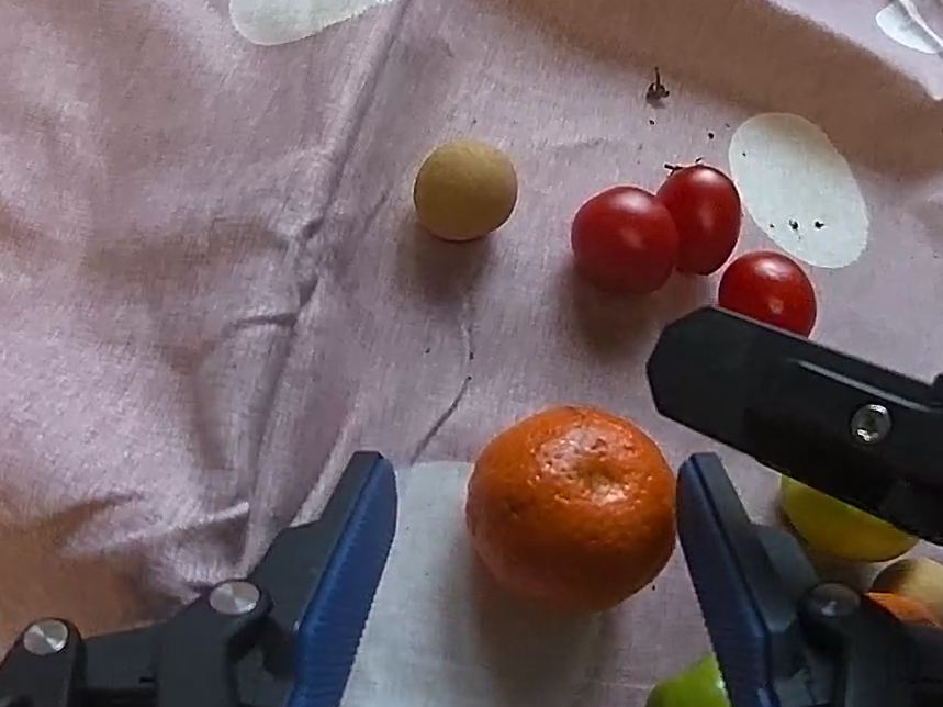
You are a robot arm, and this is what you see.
Q: If the pink spotted cloth at (83, 195) were shoved to the left across the picture, would it head toward the middle or the edge?
A: the edge
Q: Suppose the photo is turned upside down. Does the orange mandarin at (571, 507) end up nearer the bottom than the tan ball?
A: no
